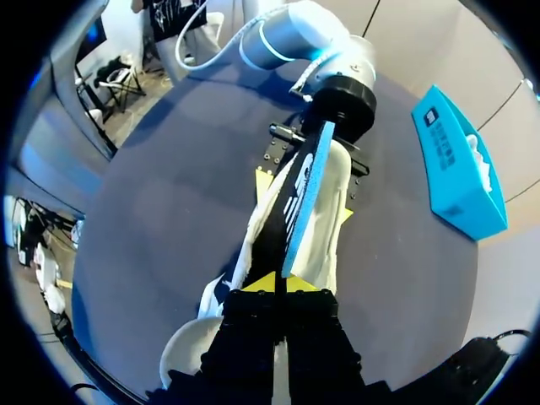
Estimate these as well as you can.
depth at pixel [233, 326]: 6 cm
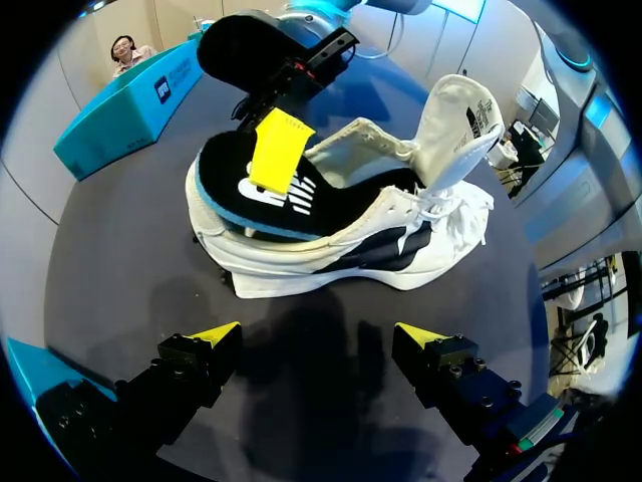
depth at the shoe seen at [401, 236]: 13 cm
